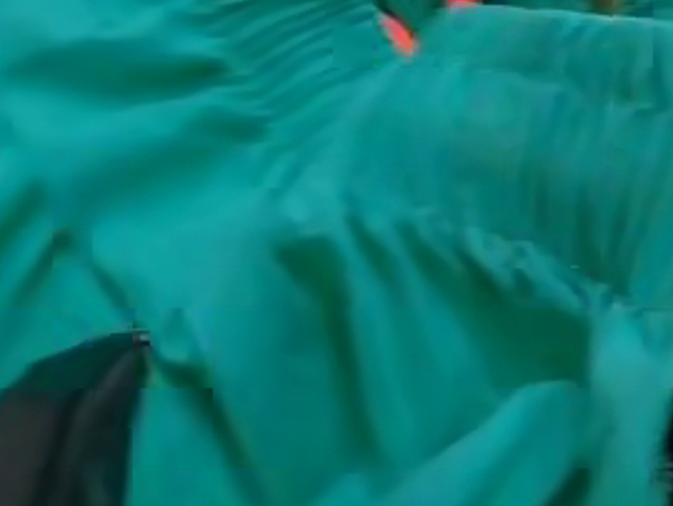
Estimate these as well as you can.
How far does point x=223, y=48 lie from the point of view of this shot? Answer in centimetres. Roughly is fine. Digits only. 15
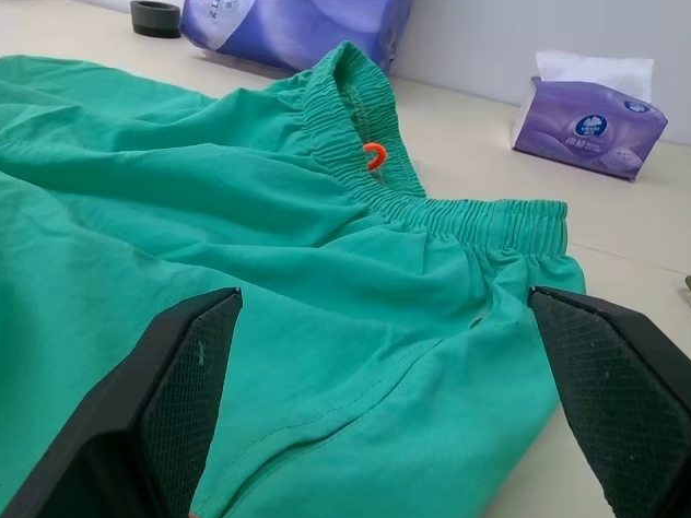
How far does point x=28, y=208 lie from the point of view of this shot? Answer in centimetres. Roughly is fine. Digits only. 17
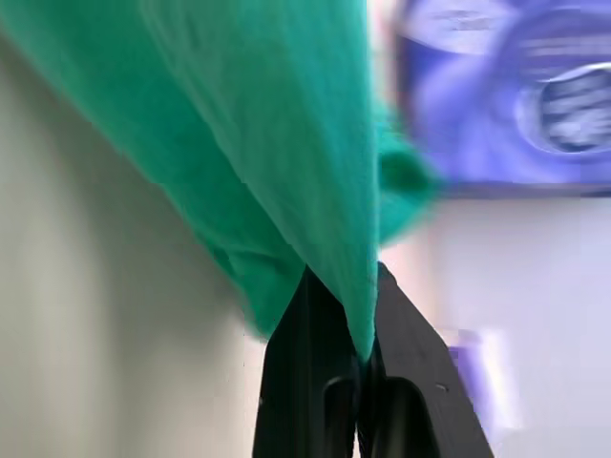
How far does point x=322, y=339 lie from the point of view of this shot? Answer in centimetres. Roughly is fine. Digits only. 6
